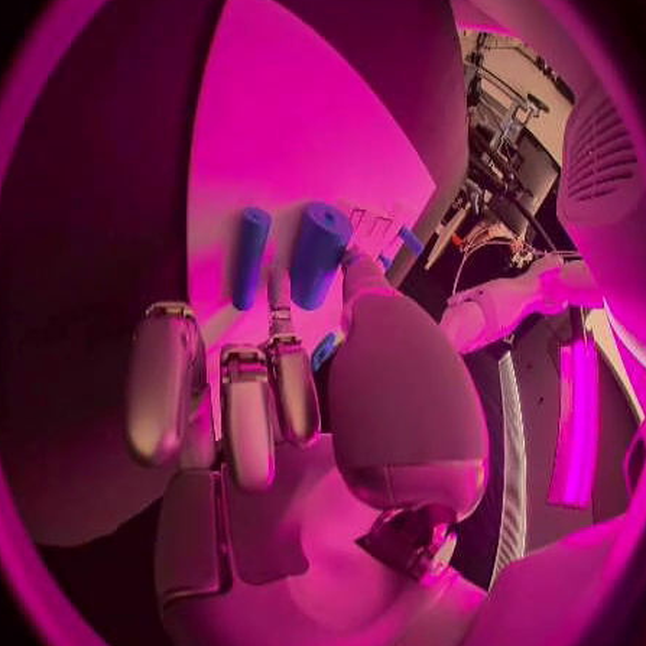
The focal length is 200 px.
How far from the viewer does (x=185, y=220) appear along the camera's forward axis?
0.07m

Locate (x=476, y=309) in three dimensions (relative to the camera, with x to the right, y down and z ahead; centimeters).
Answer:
(34.5, -2.4, 35.7)

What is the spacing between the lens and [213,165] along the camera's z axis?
6.3cm

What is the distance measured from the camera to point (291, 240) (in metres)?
0.13

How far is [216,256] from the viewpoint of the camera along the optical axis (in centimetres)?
9.3

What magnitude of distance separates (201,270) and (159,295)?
0.03m

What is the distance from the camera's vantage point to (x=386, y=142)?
0.429 feet

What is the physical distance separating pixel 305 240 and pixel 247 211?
4.6 cm

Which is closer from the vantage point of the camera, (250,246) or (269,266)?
(250,246)

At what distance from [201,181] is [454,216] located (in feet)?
5.75

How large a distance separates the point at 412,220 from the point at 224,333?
0.34m

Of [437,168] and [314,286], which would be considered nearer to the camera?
[314,286]

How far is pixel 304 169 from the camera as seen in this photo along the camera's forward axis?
100 millimetres

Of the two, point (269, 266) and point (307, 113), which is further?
point (269, 266)

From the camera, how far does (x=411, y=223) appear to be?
0.32 metres

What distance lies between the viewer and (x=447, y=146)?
22.1cm

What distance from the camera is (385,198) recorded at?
189 mm

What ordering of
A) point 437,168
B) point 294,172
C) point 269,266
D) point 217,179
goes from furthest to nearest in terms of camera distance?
point 437,168, point 269,266, point 294,172, point 217,179

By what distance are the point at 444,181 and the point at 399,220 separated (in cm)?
19.4

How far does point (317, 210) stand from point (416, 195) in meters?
0.22

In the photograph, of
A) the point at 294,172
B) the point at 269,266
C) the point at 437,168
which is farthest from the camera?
the point at 437,168

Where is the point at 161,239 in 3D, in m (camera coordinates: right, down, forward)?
(-0.072, -0.030, 0.065)

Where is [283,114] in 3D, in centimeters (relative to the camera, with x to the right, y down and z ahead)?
(-1.8, -7.8, 6.9)
